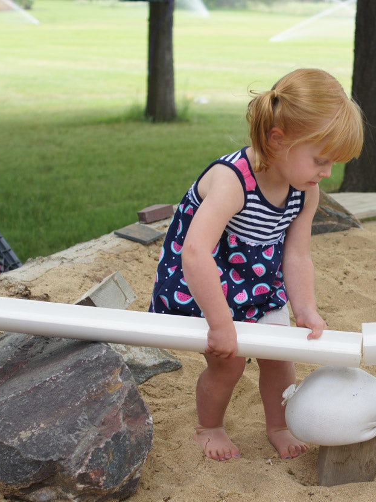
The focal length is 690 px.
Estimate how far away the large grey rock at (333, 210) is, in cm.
439.8
